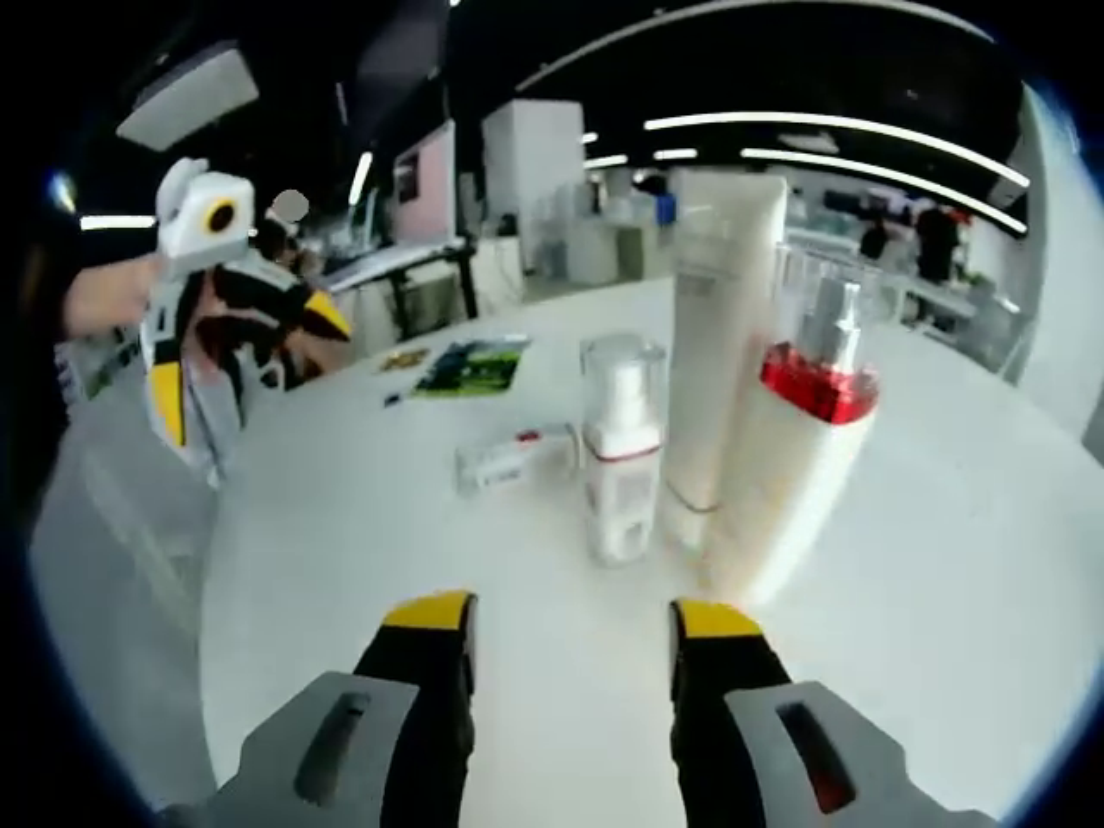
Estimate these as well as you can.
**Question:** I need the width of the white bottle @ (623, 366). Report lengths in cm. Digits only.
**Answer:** 3.1

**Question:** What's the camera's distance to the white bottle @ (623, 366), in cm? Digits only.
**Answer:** 12.9

